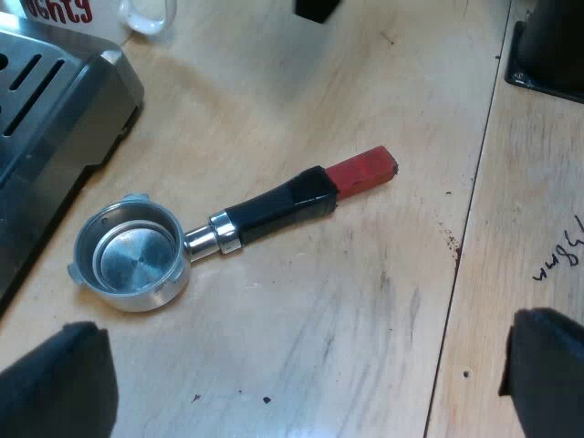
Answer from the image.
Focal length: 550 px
[request] Give the pixel coordinates of a metal holder. Return JSON.
[reply] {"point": [132, 259]}
[request] please estimate depth for the point at x=44, y=283
Give it in millimetres. Return JSON.
[reply] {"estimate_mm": 335}
[request] How far apart, point to point, are the espresso machine near x=55, y=109 and the point at x=368, y=50 in millimetres? Return JSON.
[reply] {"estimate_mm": 253}
